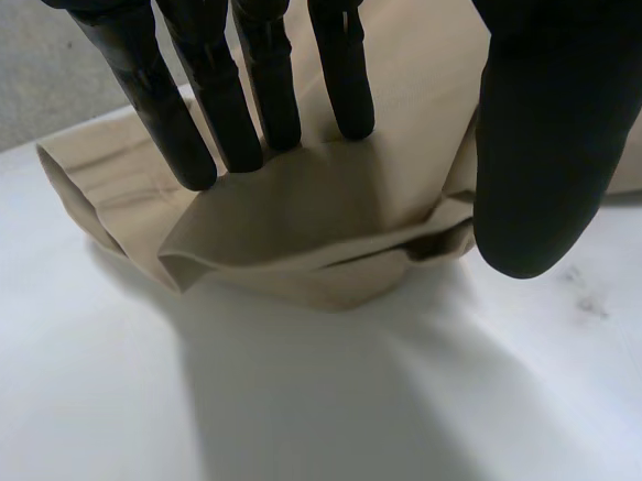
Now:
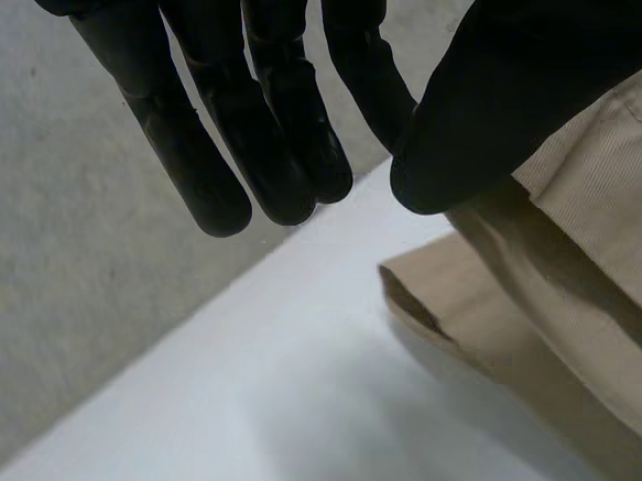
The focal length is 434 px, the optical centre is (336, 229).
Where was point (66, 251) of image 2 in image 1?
[33, 12]
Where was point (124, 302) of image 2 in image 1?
[77, 73]
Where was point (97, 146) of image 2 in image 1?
out of view
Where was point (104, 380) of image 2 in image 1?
[49, 130]
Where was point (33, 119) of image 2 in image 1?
out of view
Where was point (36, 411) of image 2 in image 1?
out of view
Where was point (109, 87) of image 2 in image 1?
out of view
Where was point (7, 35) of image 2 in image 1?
out of view
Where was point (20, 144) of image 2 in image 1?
out of view
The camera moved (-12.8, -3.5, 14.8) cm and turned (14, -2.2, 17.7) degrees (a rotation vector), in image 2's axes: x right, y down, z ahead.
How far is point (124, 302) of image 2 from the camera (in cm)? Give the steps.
In image 1: (77, 73)
Lens distortion: small
Corrected for the turn = (77, 73) rotated by (-14, 2.2, -17.7) degrees = (90, 263)
Parallax in y = 263 - 302 = -39 px
Pixels from centre = 263 - 229 = 34 px
Depth = (focal length * move down - pixels from centre * move ahead) / parallax = (434 * (-3.5) - 34 * 14.8) / (-39) = (-1519 - 503.2) / (-39) = -2022.2 / (-39) = 51.9 cm
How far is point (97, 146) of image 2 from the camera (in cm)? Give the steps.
In image 1: out of view, so can't triangulate
Depth ~ 48.4 cm
